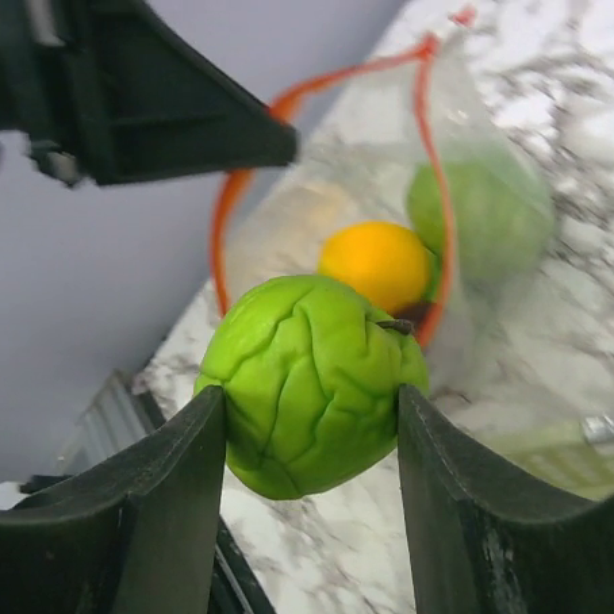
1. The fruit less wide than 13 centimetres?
Yes
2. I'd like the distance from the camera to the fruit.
13.5 centimetres
